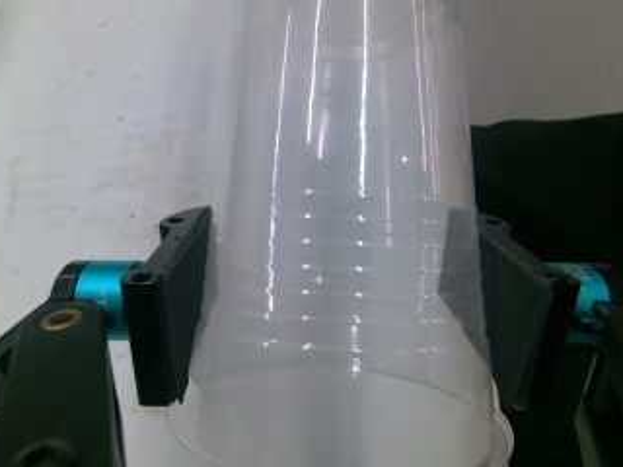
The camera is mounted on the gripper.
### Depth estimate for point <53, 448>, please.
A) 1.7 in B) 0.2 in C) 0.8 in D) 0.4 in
A)

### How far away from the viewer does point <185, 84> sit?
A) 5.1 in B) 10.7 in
B)

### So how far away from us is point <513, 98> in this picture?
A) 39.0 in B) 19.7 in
A)

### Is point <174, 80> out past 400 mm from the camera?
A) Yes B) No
B)

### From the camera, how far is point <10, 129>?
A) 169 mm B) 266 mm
B)

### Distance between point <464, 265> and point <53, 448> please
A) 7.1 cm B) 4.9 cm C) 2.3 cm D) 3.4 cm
A)

